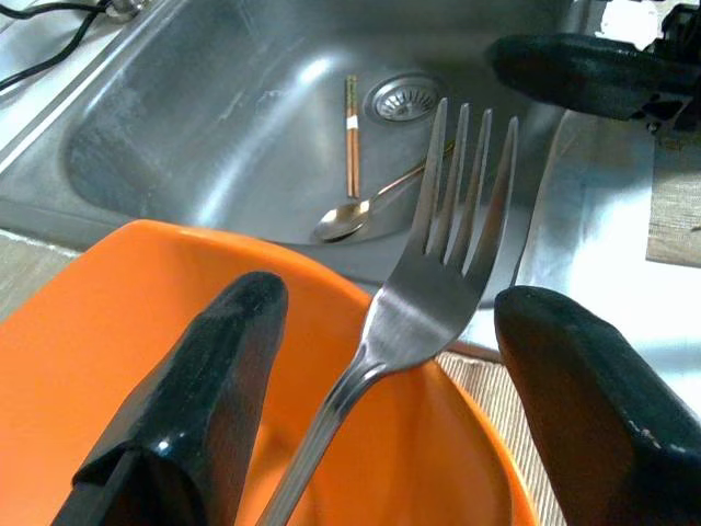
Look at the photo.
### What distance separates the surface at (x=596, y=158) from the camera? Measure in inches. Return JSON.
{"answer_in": 8.4}

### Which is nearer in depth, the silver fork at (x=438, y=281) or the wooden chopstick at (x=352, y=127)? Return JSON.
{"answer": "silver fork"}

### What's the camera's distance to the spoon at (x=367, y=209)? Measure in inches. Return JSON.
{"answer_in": 18.9}

